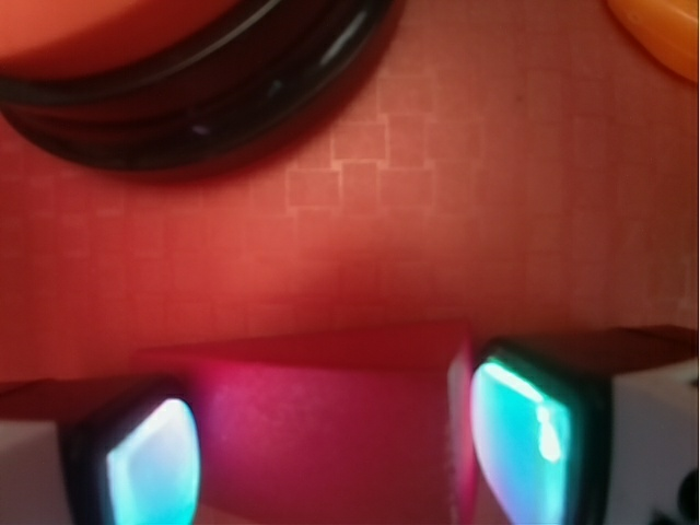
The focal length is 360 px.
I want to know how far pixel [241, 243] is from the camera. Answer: ~7.1 cm
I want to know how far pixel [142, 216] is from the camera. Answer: ~7.2 cm
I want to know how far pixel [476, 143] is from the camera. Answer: ~6.7 cm
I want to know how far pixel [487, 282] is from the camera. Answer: ~6.9 cm
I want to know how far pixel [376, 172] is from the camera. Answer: ~6.9 cm
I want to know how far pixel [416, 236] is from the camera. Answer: ~6.9 cm
